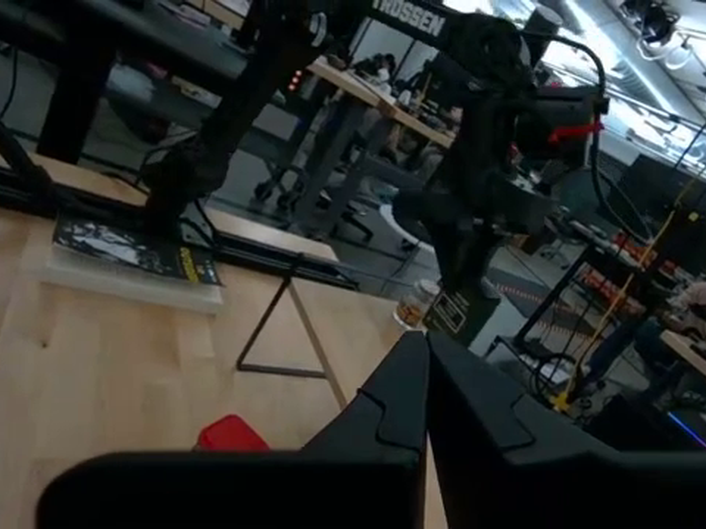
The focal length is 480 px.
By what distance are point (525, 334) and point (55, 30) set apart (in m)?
2.887

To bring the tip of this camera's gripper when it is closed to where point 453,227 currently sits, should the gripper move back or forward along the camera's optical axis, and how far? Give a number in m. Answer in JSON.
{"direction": "forward", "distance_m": 0.384}

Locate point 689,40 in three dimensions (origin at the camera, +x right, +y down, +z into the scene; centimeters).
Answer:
(355.0, -237.1, 483.0)

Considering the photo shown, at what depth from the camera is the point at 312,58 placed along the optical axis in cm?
61.2

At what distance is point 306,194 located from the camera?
2896 mm

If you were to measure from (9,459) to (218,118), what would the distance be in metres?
0.457

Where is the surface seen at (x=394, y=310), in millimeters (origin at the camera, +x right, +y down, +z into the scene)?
(56, 61, 627)

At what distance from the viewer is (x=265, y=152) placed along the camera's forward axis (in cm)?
296.8

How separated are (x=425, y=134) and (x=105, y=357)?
8.058 ft

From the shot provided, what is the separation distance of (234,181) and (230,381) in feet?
9.305

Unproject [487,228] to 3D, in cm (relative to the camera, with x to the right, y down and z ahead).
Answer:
(14.5, -3.9, 50.9)

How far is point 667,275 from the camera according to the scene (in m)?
2.418

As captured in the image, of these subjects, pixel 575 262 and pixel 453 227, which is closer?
pixel 453 227

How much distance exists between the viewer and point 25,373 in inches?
18.39

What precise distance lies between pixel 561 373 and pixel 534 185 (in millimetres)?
2660

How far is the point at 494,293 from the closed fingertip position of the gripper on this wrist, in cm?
43.6

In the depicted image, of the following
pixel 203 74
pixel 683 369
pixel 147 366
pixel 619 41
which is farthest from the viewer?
pixel 619 41

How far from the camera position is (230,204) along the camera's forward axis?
291.8 centimetres

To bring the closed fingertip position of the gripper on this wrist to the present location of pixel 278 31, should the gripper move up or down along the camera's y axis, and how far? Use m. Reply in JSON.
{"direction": "up", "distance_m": 0.302}

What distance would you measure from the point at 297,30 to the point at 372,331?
0.370 meters

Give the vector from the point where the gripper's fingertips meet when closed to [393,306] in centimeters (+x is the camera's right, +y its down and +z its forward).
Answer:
(3.8, 3.7, 53.3)

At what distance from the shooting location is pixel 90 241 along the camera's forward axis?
2.118 ft

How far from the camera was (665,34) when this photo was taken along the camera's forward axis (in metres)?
4.820

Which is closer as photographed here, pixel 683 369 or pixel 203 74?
pixel 203 74

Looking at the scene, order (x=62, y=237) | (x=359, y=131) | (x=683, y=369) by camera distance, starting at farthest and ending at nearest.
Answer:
(x=359, y=131) > (x=683, y=369) > (x=62, y=237)

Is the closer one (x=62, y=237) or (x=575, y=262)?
(x=62, y=237)

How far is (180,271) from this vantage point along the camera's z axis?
2.262ft
